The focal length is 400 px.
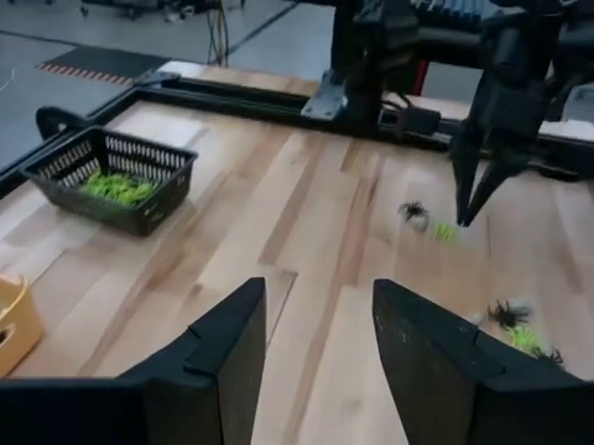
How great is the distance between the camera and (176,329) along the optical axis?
333mm

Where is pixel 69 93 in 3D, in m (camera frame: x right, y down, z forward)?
(-1.476, -0.839, 2.545)

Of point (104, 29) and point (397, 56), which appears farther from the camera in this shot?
point (104, 29)

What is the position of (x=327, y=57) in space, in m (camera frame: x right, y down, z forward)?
(0.227, -1.252, 3.051)

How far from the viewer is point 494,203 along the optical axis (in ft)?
1.584

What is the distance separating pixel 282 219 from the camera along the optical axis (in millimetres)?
445

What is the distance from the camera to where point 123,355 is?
1.025 feet

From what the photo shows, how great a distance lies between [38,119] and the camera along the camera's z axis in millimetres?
552

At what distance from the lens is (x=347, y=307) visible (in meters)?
0.359

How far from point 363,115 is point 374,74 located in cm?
6.1

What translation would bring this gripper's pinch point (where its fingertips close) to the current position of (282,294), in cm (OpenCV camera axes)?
(-2.0, 4.6, 25.7)

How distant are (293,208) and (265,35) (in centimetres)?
334.8

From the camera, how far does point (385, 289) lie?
0.323 ft

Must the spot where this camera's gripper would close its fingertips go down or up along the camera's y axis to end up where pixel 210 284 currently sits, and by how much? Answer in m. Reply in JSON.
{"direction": "down", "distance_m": 0.038}

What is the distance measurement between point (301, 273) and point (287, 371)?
0.334ft

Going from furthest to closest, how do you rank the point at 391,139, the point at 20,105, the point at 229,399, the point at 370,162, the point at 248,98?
the point at 20,105 → the point at 248,98 → the point at 391,139 → the point at 370,162 → the point at 229,399

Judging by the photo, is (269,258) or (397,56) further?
(397,56)

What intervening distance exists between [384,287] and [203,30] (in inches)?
153.57

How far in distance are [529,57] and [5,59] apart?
365.2 cm

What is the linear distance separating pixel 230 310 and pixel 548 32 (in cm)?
42.1

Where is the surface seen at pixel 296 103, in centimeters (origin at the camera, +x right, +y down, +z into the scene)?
(-0.2, -18.8, 63.4)

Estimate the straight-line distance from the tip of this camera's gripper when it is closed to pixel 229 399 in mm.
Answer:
51

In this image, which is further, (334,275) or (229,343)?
(334,275)

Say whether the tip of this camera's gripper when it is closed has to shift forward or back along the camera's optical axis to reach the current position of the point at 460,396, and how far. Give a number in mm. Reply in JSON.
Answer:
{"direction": "back", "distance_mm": 45}

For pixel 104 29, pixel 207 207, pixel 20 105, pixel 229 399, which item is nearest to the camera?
pixel 229 399

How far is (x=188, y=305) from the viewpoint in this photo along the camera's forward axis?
1.155 feet

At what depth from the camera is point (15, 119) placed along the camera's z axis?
2.274 m
